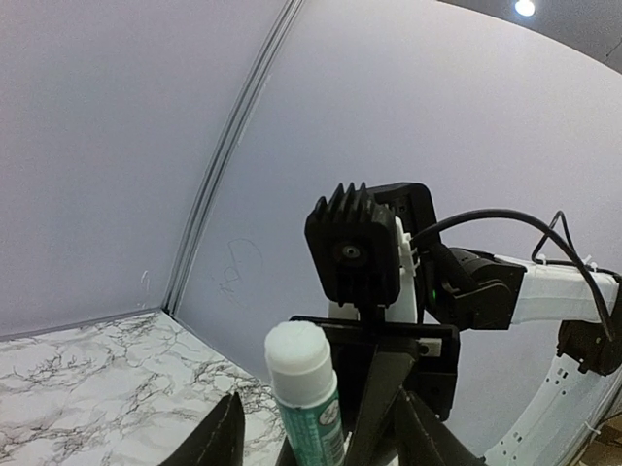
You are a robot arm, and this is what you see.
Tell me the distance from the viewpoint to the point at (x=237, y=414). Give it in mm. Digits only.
80
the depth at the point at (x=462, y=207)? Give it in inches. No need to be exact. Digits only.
23
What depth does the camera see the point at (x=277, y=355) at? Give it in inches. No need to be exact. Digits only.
3
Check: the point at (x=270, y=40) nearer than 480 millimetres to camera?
Nope
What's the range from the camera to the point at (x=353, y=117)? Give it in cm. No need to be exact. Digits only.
65
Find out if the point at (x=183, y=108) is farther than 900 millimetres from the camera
Nope
